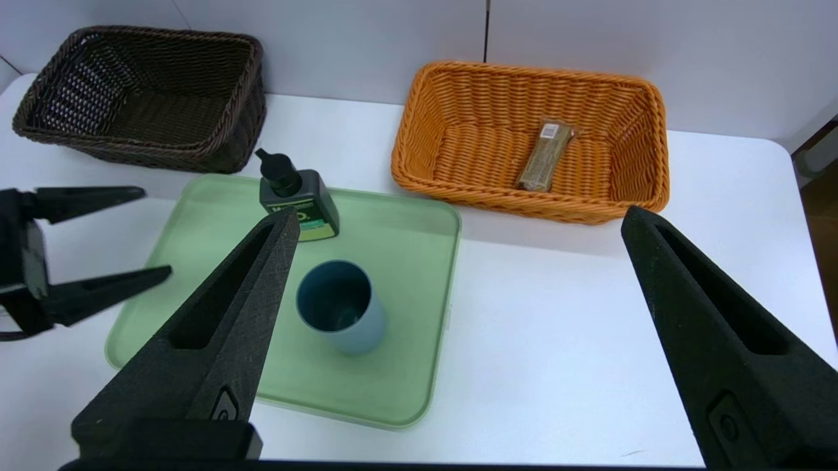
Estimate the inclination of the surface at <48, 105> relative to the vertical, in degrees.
5
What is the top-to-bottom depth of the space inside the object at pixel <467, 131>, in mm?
80
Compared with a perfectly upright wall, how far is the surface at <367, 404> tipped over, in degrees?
90
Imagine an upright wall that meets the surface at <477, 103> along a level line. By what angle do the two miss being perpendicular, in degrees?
75
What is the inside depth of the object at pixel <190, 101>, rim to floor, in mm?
99
